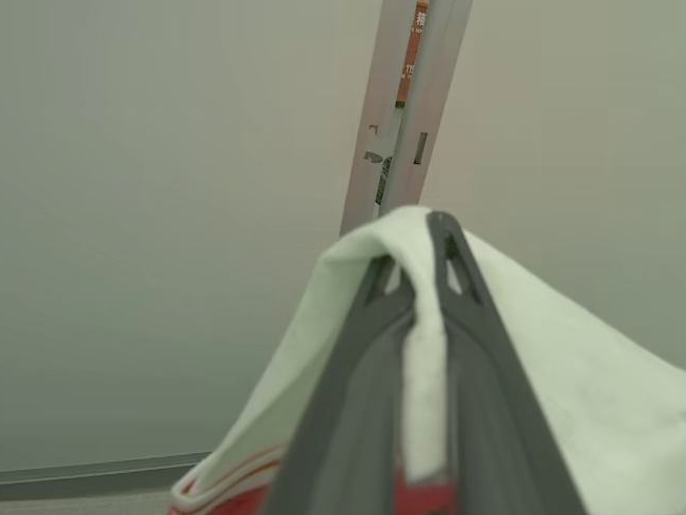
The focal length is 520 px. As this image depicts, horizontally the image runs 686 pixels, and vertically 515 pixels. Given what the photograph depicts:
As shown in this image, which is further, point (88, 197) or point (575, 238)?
point (575, 238)

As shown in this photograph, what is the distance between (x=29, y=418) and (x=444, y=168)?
19.47 inches

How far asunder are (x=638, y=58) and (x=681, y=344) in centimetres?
46.1

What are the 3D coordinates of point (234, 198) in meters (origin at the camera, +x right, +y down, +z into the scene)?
(-0.099, -0.056, 0.485)

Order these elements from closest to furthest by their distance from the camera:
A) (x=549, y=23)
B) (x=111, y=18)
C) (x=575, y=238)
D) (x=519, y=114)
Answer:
1. (x=111, y=18)
2. (x=549, y=23)
3. (x=519, y=114)
4. (x=575, y=238)

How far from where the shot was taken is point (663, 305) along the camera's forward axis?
2.199 feet

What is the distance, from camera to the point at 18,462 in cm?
59.9

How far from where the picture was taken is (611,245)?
1.959 ft

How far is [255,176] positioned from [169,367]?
0.764ft

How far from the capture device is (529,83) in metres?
0.474

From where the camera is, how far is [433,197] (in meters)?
0.523

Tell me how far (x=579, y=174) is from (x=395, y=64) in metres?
0.249

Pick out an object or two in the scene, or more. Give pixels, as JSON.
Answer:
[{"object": "garment", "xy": [606, 407]}]

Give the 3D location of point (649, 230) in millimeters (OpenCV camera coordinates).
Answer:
(381, -31, 596)

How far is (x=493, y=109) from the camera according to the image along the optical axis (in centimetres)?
48.2

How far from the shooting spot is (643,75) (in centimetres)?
48.7

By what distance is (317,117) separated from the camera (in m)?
0.457

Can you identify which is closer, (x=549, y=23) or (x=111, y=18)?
(x=111, y=18)
